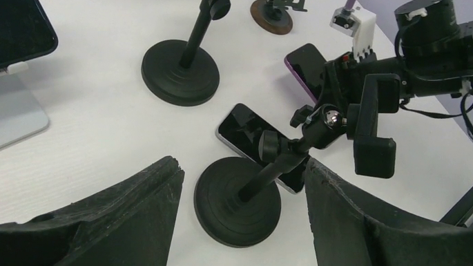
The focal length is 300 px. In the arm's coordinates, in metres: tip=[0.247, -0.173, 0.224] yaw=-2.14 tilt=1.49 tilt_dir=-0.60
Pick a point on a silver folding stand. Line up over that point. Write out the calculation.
Silver folding stand: pixel (0, 115)
Going straight down, the gripper lands at: (167, 249)
Offset right in the picture ≈ -0.194 m
Offset up in the picture ≈ 0.111 m
Picture right, in the arm's axes = (cos(yaw), sin(yaw)) = (cos(-2.14), sin(-2.14)) = (-0.539, -0.842)
Picture up, in the arm's axes = (-sin(yaw), cos(yaw)) = (0.842, -0.539)
Move = offset right × picture right + offset up × picture up = -0.194 × (-0.539, -0.842) + 0.111 × (0.842, -0.539) = (0.198, 0.104) m
Target = tip + move = (0.247, -0.173) + (0.198, 0.104) = (0.445, -0.069) m
Length of the move = √(0.198² + 0.104²) = 0.224 m
Lined up before the move (within 0.02 m)? 0.224 ≥ 0.02, so no
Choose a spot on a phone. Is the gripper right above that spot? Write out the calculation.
Phone: pixel (4, 31)
Going straight down, the gripper lands at: (167, 249)
Offset right in the picture ≈ -0.185 m
Offset up in the picture ≈ 0.144 m
Picture right, in the arm's axes = (cos(yaw), sin(yaw)) = (cos(-2.14), sin(-2.14)) = (-0.539, -0.842)
Picture up, in the arm's axes = (-sin(yaw), cos(yaw)) = (0.842, -0.539)
Move = offset right × picture right + offset up × picture up = -0.185 × (-0.539, -0.842) + 0.144 × (0.842, -0.539) = (0.221, 0.078) m
Target = tip + move = (0.247, -0.173) + (0.221, 0.078) = (0.468, -0.095) m
Length of the move = √(0.221² + 0.078²) = 0.234 m
Lined up (within 0.02 m)? 0.234 ≥ 0.02, so no
